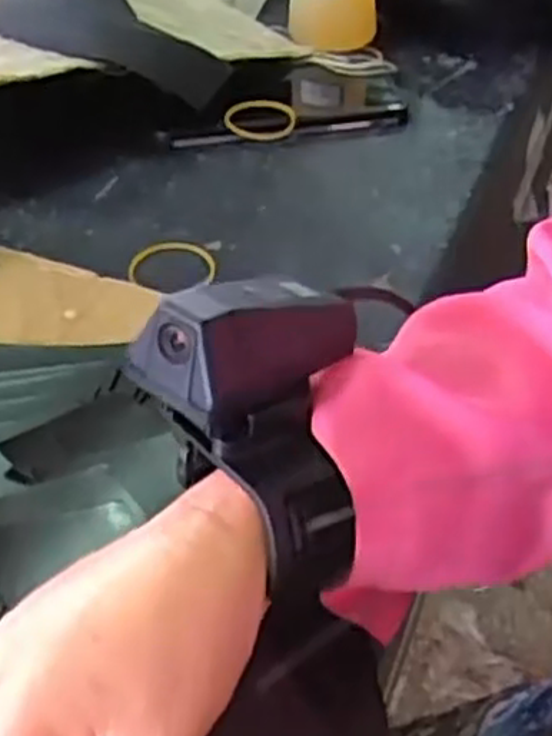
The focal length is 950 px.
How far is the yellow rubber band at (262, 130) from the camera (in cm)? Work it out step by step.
Edges: (222, 120), (296, 120)
Physical size: about 4.6 cm
Size in the image = 296 - 222 = 74 px
Distance = focal length * physical size / size in the image = 950 * 4.6 / 74 = 59.1 cm
